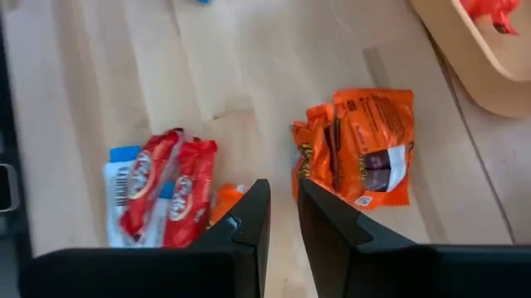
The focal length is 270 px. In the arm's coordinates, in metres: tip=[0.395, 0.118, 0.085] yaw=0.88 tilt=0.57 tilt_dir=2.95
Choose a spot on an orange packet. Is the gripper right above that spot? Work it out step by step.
Orange packet: pixel (375, 110)
Where the gripper would land: (314, 189)
Gap right in the picture ≈ 0.041 m
Gap up in the picture ≈ 0.051 m
Picture right, in the arm's axes = (cos(yaw), sin(yaw)) = (cos(0.88), sin(0.88)) = (0.637, 0.771)
Picture up, in the arm's axes = (-sin(yaw), cos(yaw)) = (-0.771, 0.637)
Move = gap right × picture right + gap up × picture up = 0.041 × (0.637, 0.771) + 0.051 × (-0.771, 0.637) = (-0.013, 0.064) m
Goal = tip + move = (0.395, 0.118) + (-0.013, 0.064) = (0.382, 0.182) m
Distance to move = √((-0.013)² + 0.064²) = 0.065 m
Lined up (within 0.02 m)? 0.065 ≥ 0.02, so no
